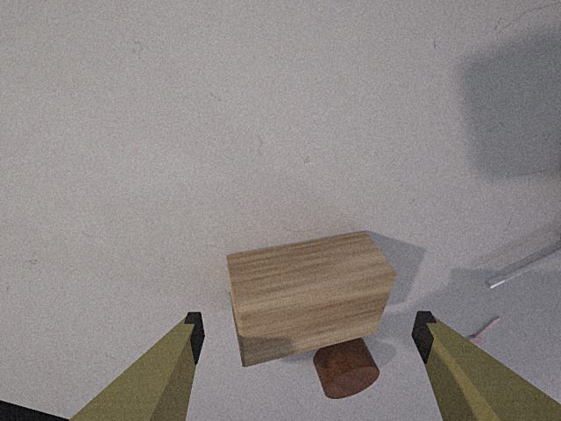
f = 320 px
* **lateral and vertical end effector move to the block located at column 307, row 295:** 0.1 cm to the left and 1.7 cm up
* **the cylinder located at column 345, row 368 left/right of gripper:** Right
* **gripper lateral delta to the key located at column 484, row 329:** 15.8 cm to the right
* **left-right and up-down from the tool axis to the spot at pixel column 227, row 24:** 2.6 cm to the left and 10.8 cm up
* **jaws-to-spot at pixel column 247, row 56 translation:** 2.1 cm to the left, 10.0 cm up and 0.9 cm forward
* **the spot at pixel column 166, row 130 L/R of the gripper:** Left
* **forward gripper travel left to the key located at column 484, row 329:** 9.5 cm
